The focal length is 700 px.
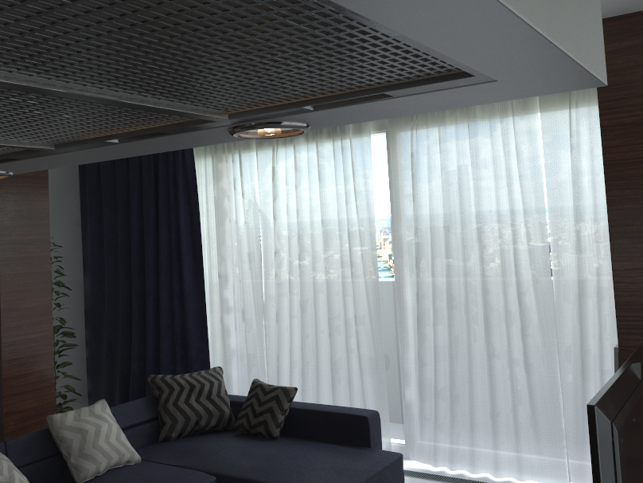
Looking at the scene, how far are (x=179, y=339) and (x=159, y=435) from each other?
1.40 meters

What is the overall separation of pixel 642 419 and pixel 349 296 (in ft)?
11.7

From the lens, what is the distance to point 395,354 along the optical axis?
5509 millimetres

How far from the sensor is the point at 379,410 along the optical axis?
5.49 m

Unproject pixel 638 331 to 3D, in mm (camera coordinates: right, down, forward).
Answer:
(1265, 354, 2896)

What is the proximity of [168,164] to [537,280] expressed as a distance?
136 inches

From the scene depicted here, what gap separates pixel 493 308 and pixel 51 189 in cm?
437

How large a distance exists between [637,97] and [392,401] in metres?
3.32

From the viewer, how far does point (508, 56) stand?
0.96 ft

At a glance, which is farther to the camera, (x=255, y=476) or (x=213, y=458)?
(x=213, y=458)

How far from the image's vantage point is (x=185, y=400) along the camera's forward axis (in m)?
5.18

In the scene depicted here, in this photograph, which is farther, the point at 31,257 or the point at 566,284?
the point at 31,257

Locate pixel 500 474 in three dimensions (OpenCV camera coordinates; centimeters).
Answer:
(120, 157, 494)

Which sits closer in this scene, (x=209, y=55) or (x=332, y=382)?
(x=209, y=55)

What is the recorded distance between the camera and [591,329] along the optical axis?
15.2 feet

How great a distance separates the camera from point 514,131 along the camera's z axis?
475 centimetres

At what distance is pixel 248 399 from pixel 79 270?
281cm

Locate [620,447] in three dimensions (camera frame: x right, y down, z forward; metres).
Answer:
(0.73, 0.50, 1.79)

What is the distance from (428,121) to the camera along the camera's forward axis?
5109 mm

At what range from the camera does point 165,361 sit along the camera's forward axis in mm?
6509

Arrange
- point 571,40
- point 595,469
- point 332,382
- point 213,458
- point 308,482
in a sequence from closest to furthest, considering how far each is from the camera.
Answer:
point 571,40
point 595,469
point 308,482
point 213,458
point 332,382

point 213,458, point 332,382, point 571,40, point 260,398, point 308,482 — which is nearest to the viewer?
point 571,40

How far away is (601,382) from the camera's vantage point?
458 centimetres
